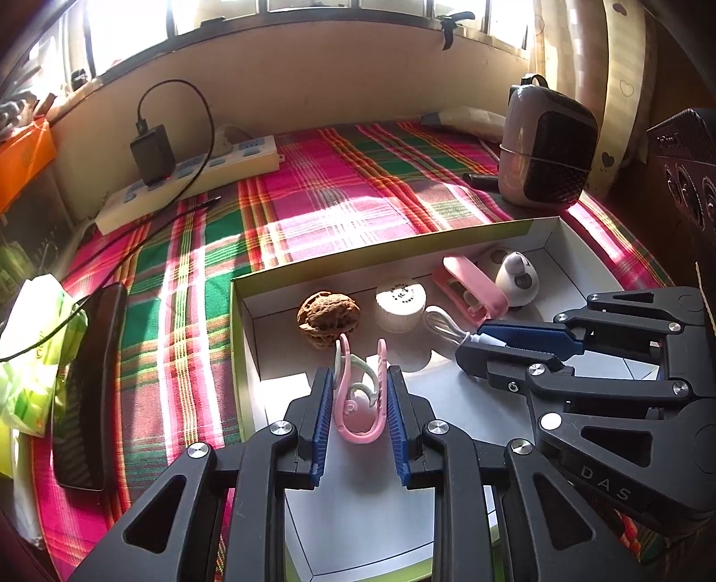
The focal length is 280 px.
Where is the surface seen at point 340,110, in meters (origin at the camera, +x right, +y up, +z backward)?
(-0.029, 0.318, -0.370)

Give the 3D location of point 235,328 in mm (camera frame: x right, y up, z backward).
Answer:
(-55, -11, -115)

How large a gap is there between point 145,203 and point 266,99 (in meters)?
0.234

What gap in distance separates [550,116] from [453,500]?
10.86 inches

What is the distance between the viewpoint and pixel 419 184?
0.251 m

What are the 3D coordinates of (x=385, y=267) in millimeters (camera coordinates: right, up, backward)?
(16, 21, -156)

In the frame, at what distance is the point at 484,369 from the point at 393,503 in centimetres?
7.6

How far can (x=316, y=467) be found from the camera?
6.8 centimetres

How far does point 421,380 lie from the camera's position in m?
0.134

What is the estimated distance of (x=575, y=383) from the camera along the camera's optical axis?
0.233 feet

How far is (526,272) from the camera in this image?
152mm

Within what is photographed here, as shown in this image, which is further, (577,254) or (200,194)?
(200,194)

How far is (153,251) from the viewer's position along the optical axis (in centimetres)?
20.1

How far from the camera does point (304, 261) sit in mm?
137

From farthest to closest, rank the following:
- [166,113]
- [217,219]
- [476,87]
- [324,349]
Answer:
[476,87] > [166,113] > [217,219] > [324,349]

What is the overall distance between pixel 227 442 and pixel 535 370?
0.142 m

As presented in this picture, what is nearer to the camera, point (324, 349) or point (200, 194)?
point (324, 349)

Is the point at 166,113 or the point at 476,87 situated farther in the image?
the point at 476,87

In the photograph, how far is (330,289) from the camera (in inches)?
6.05

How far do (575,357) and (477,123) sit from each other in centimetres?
38.5

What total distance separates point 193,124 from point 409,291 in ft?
1.319

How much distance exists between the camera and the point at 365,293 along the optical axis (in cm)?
16.5

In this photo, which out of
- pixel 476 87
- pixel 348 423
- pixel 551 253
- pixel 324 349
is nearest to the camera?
pixel 348 423
